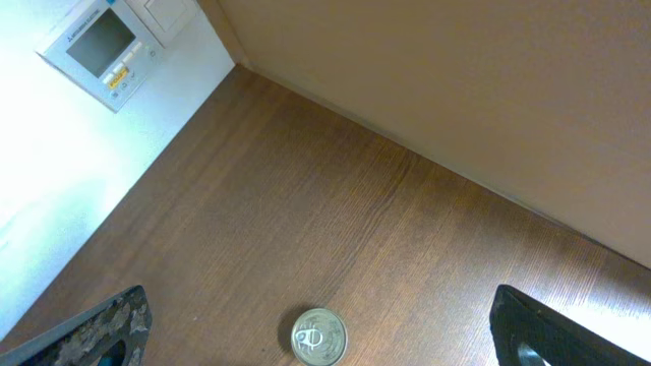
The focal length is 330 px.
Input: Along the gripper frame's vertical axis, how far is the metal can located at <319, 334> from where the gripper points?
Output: 11.9 in down
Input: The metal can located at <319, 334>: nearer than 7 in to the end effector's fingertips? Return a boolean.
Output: False
